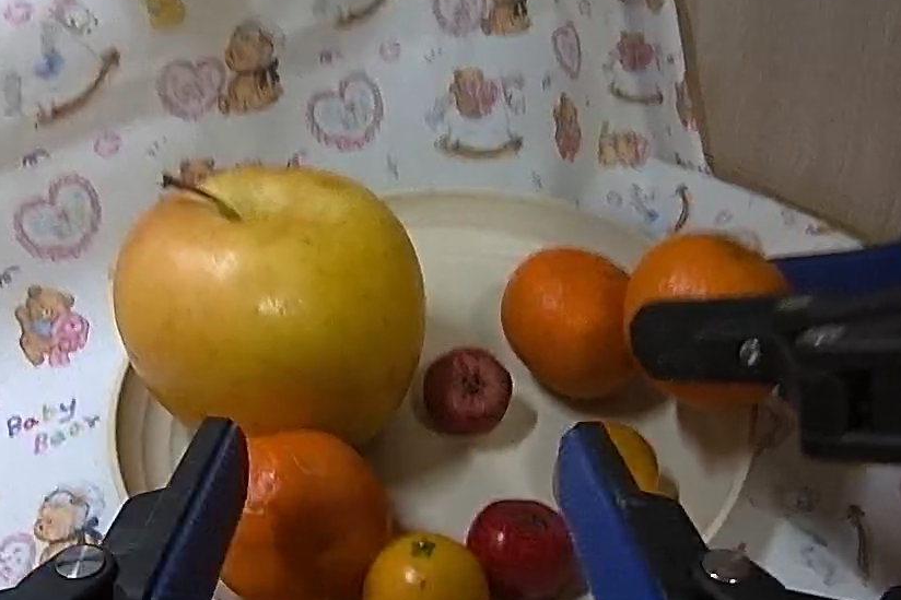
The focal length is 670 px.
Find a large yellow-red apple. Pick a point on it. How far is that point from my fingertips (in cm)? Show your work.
Where the fingertips would meet: at (394, 433), depth ~ 13.1 cm
Large yellow-red apple: at (269, 295), depth ~ 15.8 cm
Forward = object depth - fingertip depth = 15.8 - 13.1 = 2.7 cm
Right of the fingertips ~ -3.0 cm
Down from the fingertips ~ -2.6 cm
Distance = sqrt(forward**2 + right**2 + down**2) = sqrt(2.7**2 + (-3.0)**2 + (-2.6)**2) = 4.8 cm
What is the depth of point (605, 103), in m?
0.365
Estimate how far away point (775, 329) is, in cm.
11.3
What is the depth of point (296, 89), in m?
0.282
